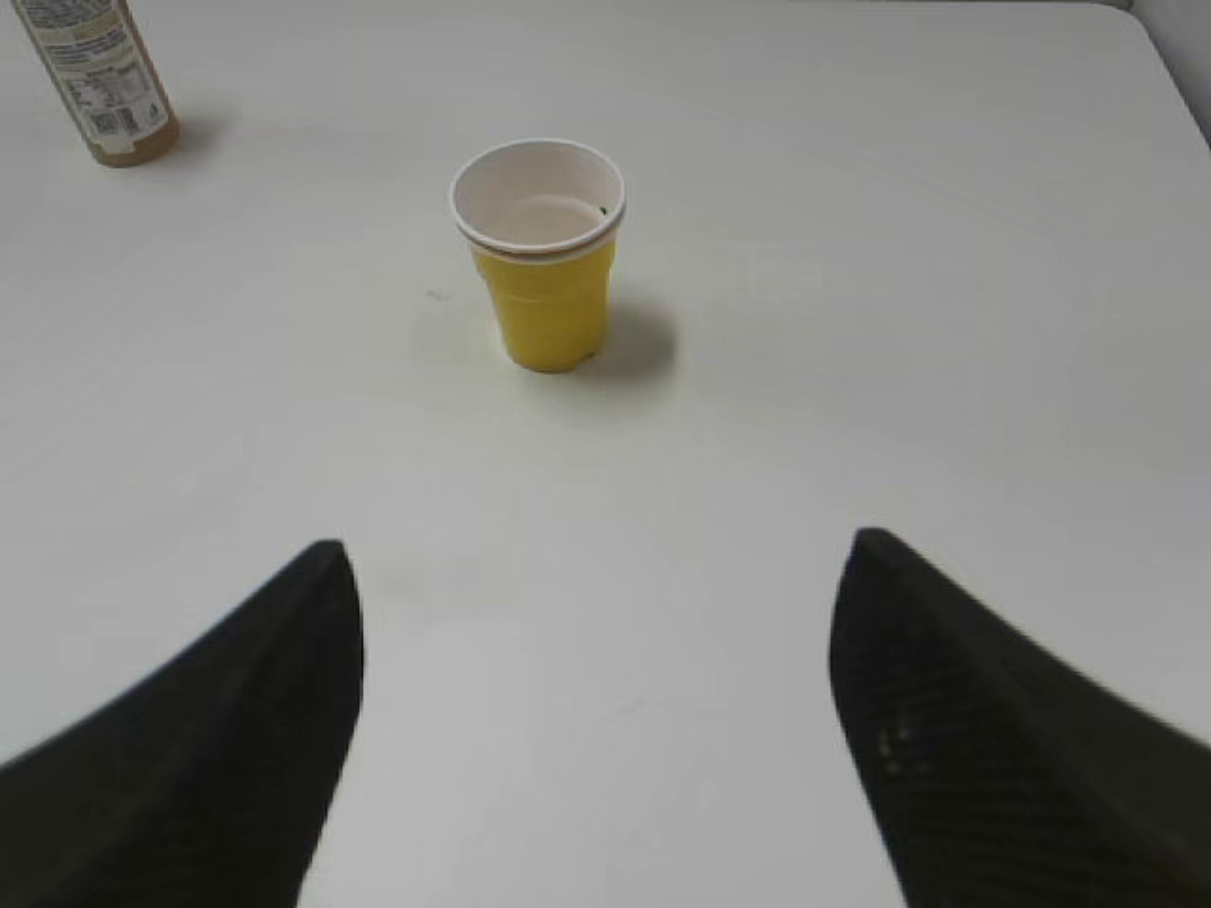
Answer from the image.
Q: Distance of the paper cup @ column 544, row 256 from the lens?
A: 35 cm from the camera.
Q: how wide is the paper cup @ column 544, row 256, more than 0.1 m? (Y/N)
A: N
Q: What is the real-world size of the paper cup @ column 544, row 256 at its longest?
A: I make the paper cup @ column 544, row 256 about 10 cm.
